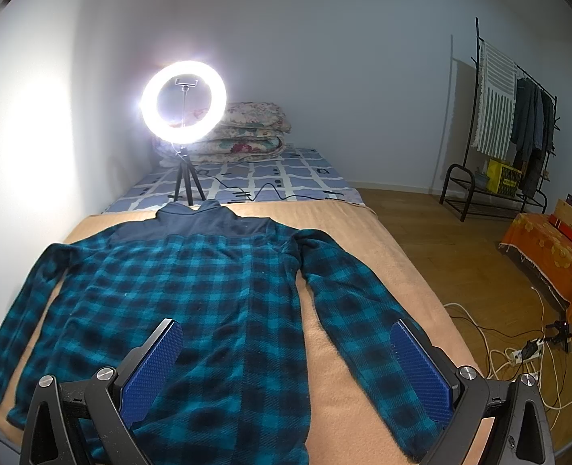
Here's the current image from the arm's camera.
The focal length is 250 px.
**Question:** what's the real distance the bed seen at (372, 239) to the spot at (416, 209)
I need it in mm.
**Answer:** 1492 mm.

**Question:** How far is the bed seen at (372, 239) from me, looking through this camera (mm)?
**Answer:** 595 mm.

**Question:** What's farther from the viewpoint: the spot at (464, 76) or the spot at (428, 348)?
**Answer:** The spot at (464, 76).

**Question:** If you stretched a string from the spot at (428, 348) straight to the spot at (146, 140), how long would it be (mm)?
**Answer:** 1399 mm.

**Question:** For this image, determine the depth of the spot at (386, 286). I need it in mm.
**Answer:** 435 mm.

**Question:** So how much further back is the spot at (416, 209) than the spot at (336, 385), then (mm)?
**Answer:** 1553 mm.

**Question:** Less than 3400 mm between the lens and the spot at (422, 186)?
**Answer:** Yes.

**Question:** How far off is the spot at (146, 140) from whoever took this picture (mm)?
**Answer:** 1110 mm.

